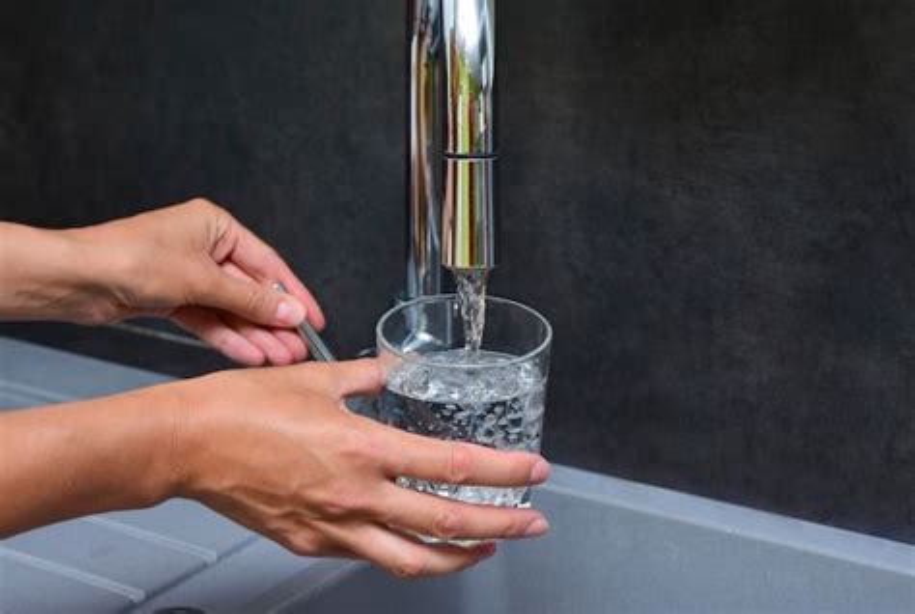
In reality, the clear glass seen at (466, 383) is 8 centimeters wide.
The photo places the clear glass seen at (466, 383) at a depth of 94 centimeters.
